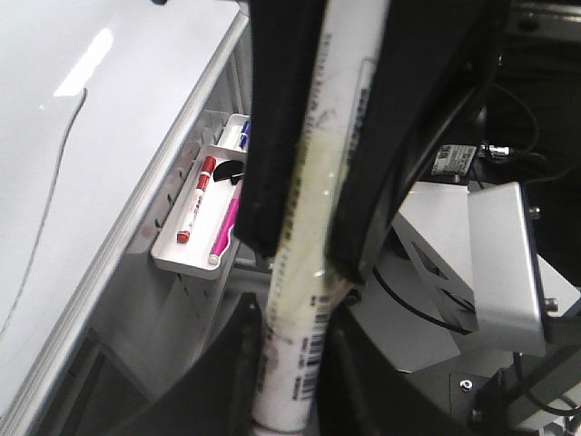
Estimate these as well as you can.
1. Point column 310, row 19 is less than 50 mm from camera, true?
No.
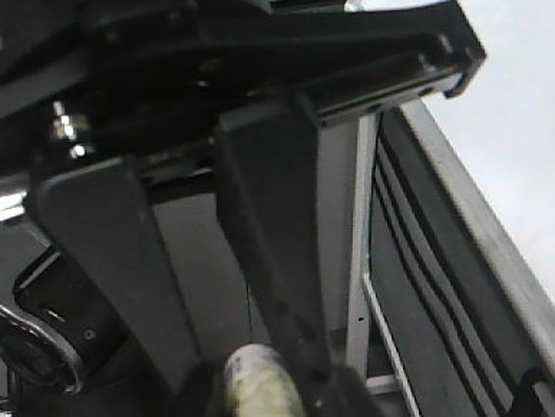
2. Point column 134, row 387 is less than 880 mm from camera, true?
Yes.
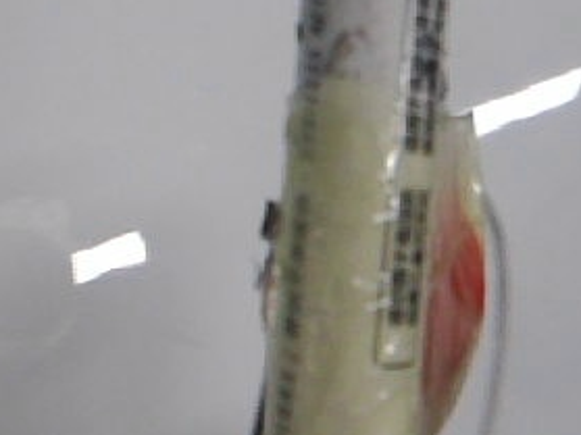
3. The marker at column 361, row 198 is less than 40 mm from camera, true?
No.
